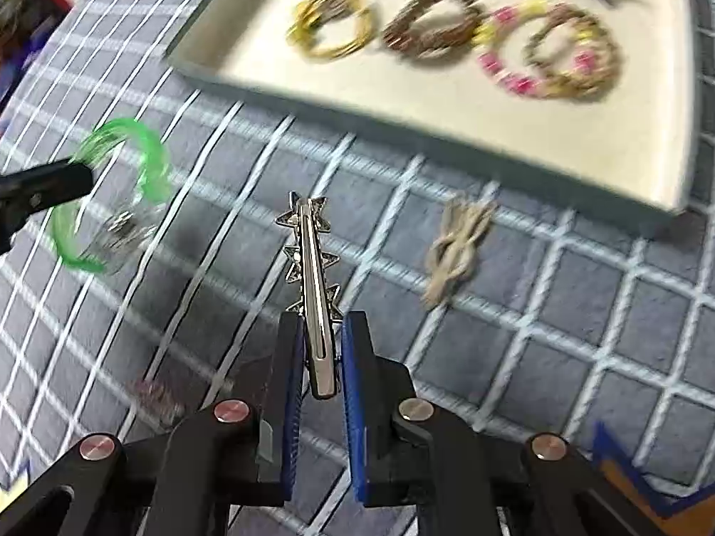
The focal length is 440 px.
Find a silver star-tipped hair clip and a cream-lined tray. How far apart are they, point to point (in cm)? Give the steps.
Silver star-tipped hair clip: pixel (316, 304), depth: about 12.8 cm
Cream-lined tray: pixel (617, 156), depth: about 17.8 cm
Offset in the image plane: about 15.7 cm
Depth offset = 17.8 - 12.8 = 5.0 cm
Total distance = sqrt(offset in the image plane^2 + depth offset^2) = sqrt(15.7^2 + 5.0^2) = 16.5 cm
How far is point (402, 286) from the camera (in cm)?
19.4
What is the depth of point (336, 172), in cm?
22.5
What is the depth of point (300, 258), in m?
0.137
